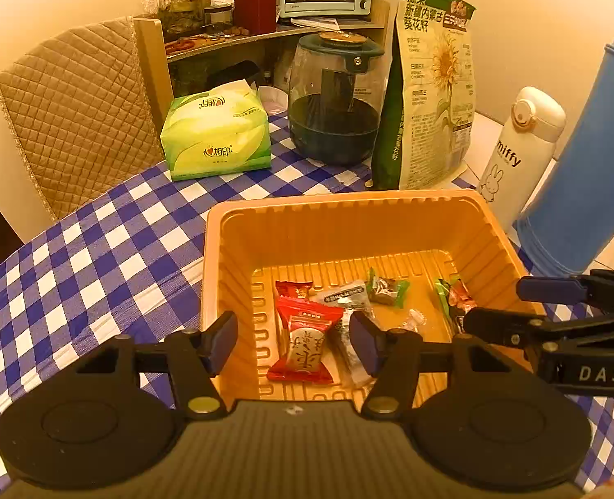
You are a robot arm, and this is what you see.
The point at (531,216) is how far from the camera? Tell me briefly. Approximately 0.321 m.
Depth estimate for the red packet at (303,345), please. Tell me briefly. Approximately 0.213 m.
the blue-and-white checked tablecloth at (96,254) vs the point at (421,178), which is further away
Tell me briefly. It's the point at (421,178).
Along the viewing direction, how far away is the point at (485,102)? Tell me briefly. It's roughly 0.834 m from the lens.
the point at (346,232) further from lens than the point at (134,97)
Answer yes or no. No.
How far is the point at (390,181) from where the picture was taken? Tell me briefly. About 0.338 m from the camera.
